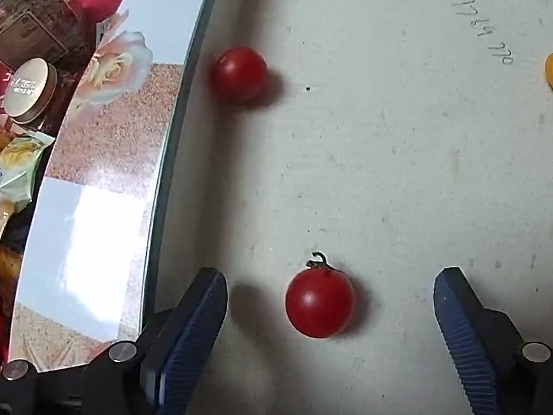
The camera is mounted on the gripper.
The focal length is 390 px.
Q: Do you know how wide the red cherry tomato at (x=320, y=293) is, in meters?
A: My estimate is 0.021 m.
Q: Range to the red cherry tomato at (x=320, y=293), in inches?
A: Depth: 4.4 in.
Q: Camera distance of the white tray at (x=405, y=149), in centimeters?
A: It's 14.6 cm away.
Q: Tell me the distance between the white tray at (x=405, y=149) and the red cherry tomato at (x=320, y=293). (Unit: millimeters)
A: I get 64 mm.
